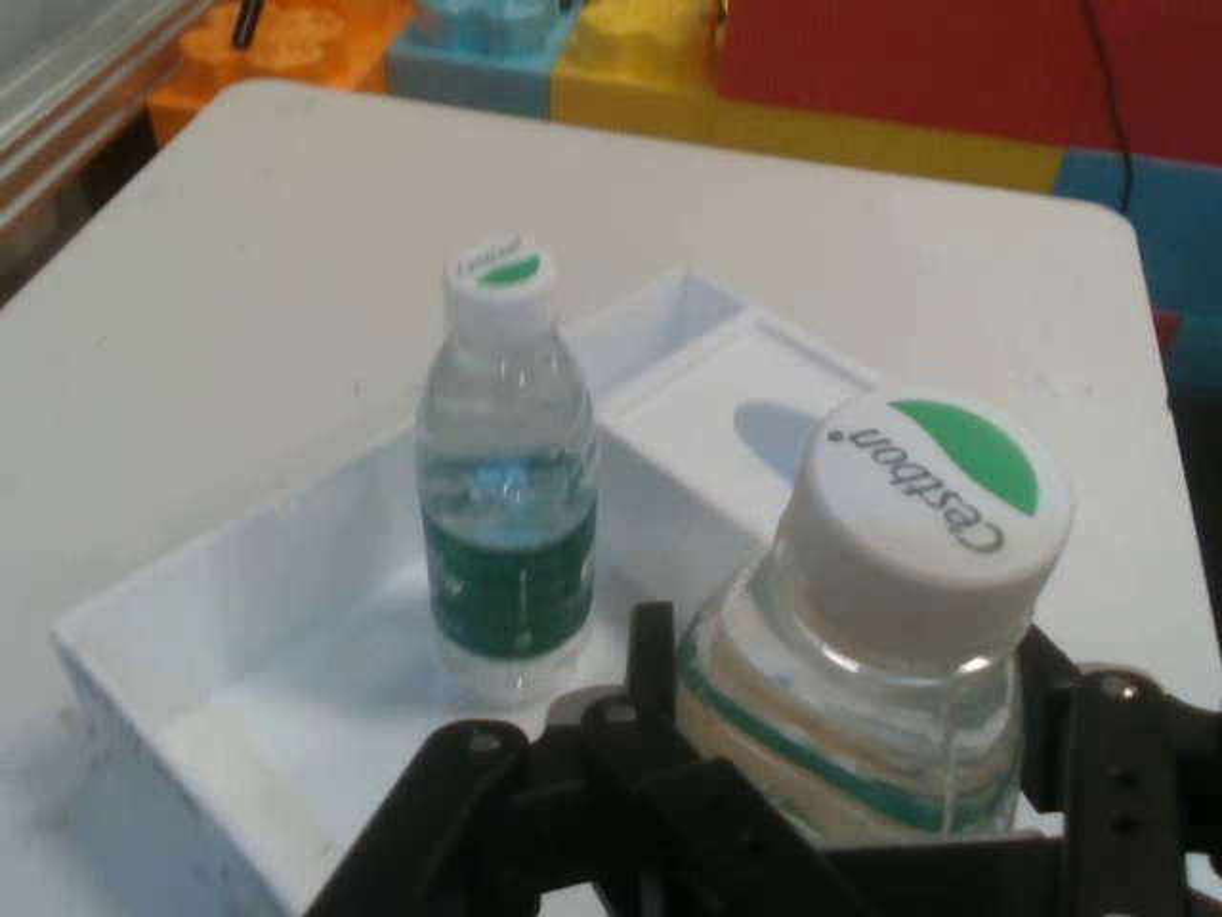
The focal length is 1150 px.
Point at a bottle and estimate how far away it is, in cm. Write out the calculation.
Position in the image: (506, 444)
Edge pixels: (417, 469), (594, 469)
Size in pixels = 594 - 417 = 177 px
Actual size ≈ 5.6 cm
Distance from the camera = focal length × actual size / size in pixels = 1150 × 5.6 / 177 = 36.4 cm
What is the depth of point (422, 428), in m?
0.357
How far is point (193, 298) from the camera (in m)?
0.615
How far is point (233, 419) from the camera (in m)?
0.549
